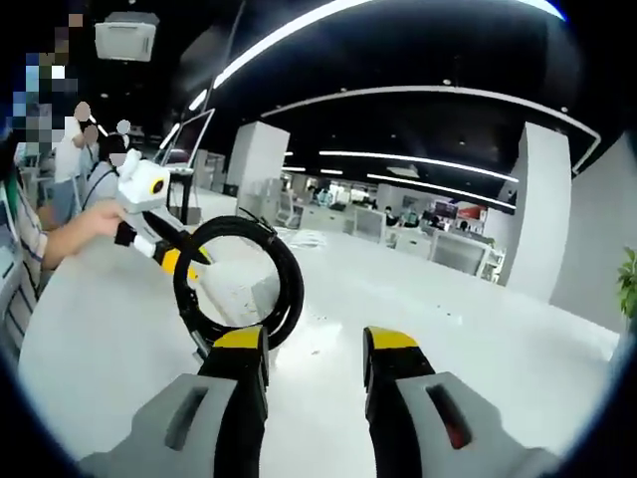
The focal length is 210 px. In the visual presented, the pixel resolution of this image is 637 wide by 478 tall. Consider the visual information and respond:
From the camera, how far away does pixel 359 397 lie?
14.3cm

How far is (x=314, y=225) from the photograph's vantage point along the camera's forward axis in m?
3.045

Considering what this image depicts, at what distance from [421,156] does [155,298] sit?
483.1cm

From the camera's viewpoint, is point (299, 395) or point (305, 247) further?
point (305, 247)

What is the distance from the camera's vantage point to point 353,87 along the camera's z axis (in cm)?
246.3

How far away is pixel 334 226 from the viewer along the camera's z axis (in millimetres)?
2838

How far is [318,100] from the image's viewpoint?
9.916ft

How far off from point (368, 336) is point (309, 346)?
0.448 feet

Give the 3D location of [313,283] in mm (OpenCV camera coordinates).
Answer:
(-7, 83, 386)

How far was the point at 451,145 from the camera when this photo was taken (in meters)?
3.007

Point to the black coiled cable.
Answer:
(239, 284)

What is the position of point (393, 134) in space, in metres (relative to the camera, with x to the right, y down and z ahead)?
(1.505, -2.029, 3.586)

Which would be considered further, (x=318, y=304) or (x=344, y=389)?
(x=318, y=304)

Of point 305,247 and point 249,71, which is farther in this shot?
point 249,71

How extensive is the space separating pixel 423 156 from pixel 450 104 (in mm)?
1963

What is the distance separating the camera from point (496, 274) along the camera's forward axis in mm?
1722

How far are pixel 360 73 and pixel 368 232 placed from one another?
2.129m

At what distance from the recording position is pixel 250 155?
4.323 meters
